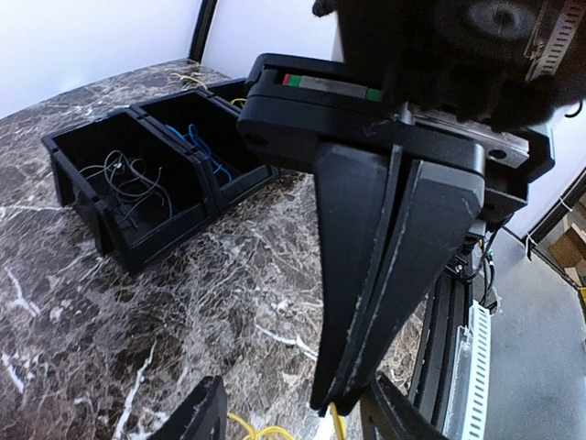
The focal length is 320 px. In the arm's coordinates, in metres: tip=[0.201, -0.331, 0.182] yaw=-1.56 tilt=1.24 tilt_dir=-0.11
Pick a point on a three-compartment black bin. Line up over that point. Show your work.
Three-compartment black bin: pixel (137, 187)
Where the gripper would land: (292, 388)
Offset right in the picture ≈ -0.137 m
Offset up in the picture ≈ 0.255 m
Picture right, in the arm's axes = (cos(yaw), sin(yaw)) = (cos(-1.56), sin(-1.56)) = (0.011, -1.000)
Picture up, in the arm's axes = (-sin(yaw), cos(yaw)) = (1.000, 0.011)
Move = offset right × picture right + offset up × picture up = -0.137 × (0.011, -1.000) + 0.255 × (1.000, 0.011) = (0.253, 0.140) m
Goal = tip + move = (0.201, -0.331) + (0.253, 0.140) = (0.454, -0.191) m
Length of the move = √(0.253² + 0.140²) = 0.289 m
Lined up already (within 0.02 m)? 0.289 ≥ 0.02, so no
